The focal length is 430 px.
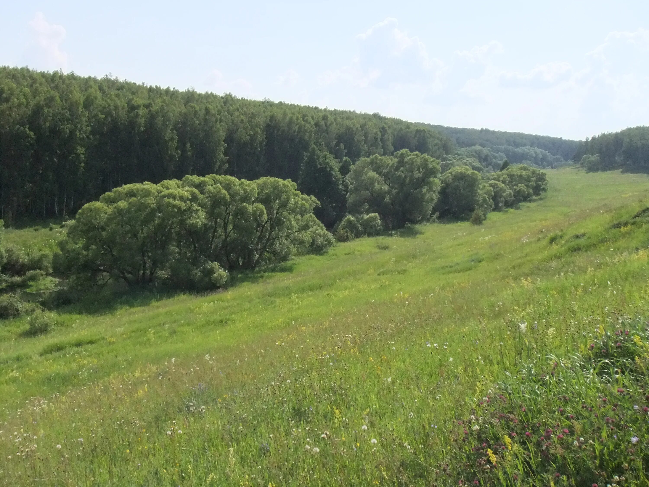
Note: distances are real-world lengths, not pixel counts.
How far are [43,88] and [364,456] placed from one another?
67337mm

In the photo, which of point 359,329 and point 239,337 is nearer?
point 359,329

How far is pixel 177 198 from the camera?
1308 inches

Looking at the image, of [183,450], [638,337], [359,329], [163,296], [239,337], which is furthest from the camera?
[163,296]

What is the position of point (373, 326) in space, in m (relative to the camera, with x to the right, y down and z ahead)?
(1.25, 2.09, 10.95)

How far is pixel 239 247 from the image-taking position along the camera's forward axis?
127 ft

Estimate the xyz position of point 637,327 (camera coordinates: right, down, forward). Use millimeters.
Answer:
(3300, 885, 4547)

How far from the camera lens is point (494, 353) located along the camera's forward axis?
18.6ft

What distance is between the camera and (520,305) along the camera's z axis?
898 cm

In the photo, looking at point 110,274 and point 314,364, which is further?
point 110,274

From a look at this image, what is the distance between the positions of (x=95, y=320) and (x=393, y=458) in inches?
1027

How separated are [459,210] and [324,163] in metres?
23.2

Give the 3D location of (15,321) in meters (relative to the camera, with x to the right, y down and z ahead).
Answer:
(-18.76, 4.75, 26.22)

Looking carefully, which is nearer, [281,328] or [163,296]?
[281,328]

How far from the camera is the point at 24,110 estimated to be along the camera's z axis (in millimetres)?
51531

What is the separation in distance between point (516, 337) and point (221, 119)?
7681 centimetres

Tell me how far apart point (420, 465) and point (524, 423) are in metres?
0.94

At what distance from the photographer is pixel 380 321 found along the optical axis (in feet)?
38.1

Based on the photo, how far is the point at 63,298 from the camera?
30375mm

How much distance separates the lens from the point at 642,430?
303cm

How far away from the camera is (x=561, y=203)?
243ft

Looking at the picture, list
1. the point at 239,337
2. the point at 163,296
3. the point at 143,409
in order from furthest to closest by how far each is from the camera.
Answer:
the point at 163,296
the point at 239,337
the point at 143,409

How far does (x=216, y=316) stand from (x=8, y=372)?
8.13m
